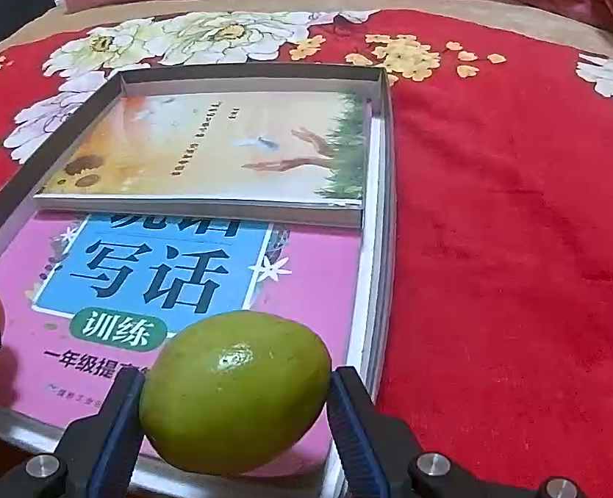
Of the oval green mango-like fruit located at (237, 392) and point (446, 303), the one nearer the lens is the oval green mango-like fruit located at (237, 392).
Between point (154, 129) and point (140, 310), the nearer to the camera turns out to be point (140, 310).
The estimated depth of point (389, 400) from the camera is 6.6 inches.
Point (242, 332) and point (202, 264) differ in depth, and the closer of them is point (242, 332).
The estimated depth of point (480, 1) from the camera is 21.9 inches.
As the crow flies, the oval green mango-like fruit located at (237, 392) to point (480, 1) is 26.3 inches.
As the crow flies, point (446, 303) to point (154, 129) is 9.2 inches.
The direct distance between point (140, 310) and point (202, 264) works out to 1.5 inches.
